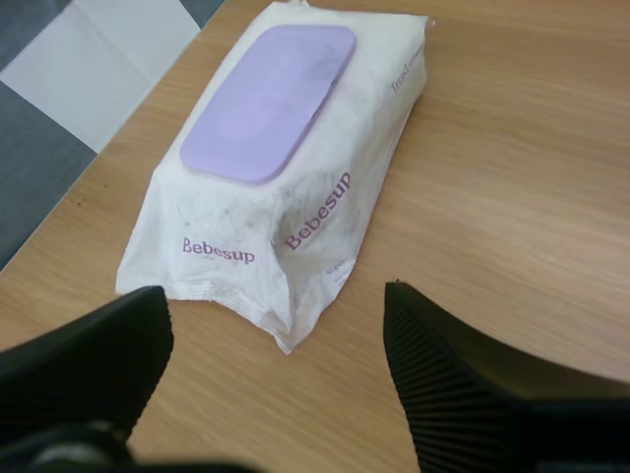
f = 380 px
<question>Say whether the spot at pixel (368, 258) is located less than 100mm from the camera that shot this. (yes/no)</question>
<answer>no</answer>
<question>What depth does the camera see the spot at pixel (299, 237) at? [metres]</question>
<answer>Seen from the camera, the spot at pixel (299, 237) lies at a depth of 0.195m.</answer>
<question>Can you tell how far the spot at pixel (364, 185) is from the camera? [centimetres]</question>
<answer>The depth of the spot at pixel (364, 185) is 22.0cm.</answer>
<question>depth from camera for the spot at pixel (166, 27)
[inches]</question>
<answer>The distance between the lens and the spot at pixel (166, 27) is 13.5in.</answer>
